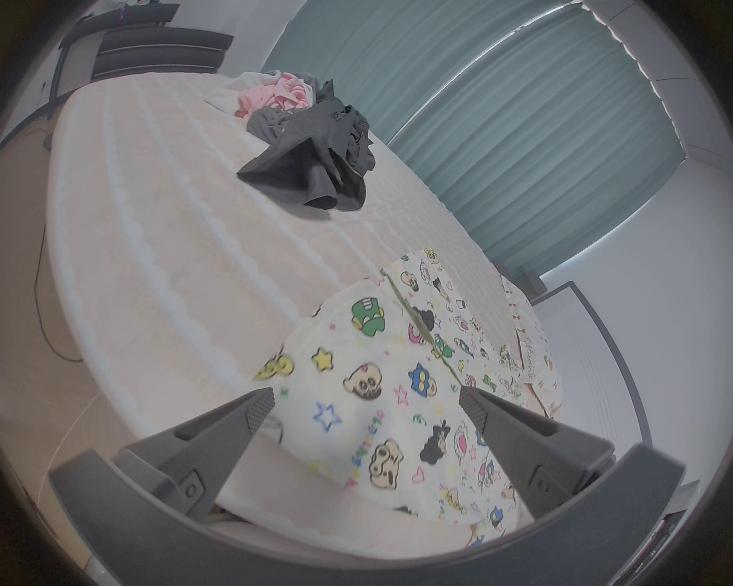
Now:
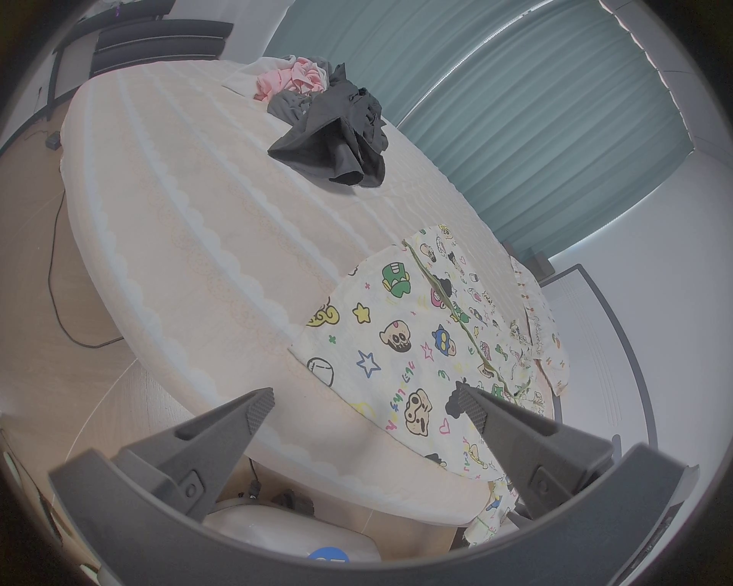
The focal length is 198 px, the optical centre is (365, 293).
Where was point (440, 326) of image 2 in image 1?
[418, 365]
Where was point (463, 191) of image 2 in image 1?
[456, 208]
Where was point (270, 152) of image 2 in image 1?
[240, 175]
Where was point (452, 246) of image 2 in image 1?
[438, 271]
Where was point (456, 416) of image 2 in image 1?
[433, 462]
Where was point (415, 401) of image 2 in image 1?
[382, 453]
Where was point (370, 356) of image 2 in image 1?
[330, 408]
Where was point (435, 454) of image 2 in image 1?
[405, 507]
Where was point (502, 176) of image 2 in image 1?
[492, 194]
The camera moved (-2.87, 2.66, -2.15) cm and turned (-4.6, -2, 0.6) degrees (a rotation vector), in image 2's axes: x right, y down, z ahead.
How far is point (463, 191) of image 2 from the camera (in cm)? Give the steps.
In image 1: (456, 208)
Lens distortion: too large to triangulate
Depth by eye ~ 134.4 cm
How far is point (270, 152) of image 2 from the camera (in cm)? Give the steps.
In image 1: (240, 175)
Lens distortion: too large to triangulate
Depth by eye ~ 23.3 cm
